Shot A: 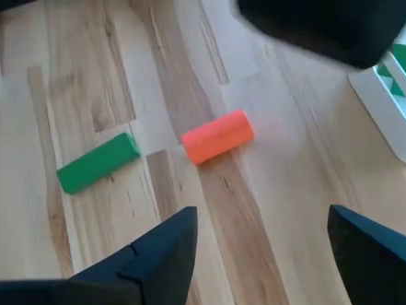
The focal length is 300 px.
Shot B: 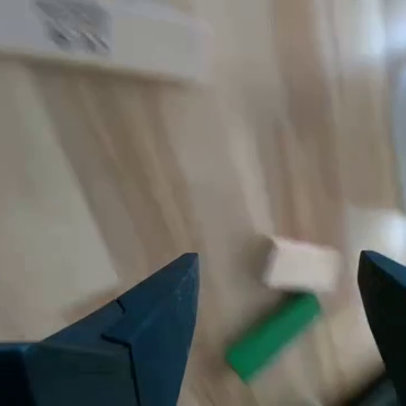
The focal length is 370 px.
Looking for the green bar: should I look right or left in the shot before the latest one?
left
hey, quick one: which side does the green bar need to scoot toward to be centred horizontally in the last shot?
left
